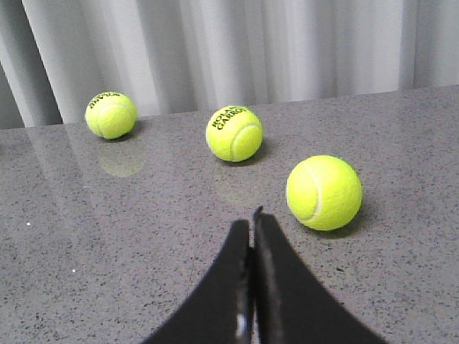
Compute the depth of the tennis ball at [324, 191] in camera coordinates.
approx. 36cm
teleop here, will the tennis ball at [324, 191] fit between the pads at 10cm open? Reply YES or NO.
YES
